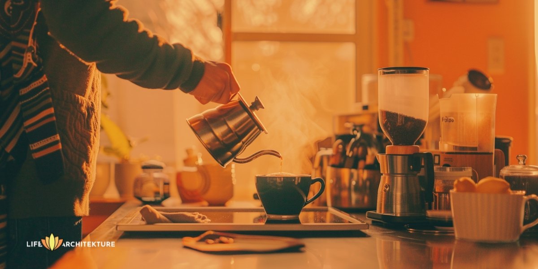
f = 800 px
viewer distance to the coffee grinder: 4.8 ft.
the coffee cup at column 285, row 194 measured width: 0.4 ft.
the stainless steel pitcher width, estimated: 0.4 ft.
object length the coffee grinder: 0.9 ft.
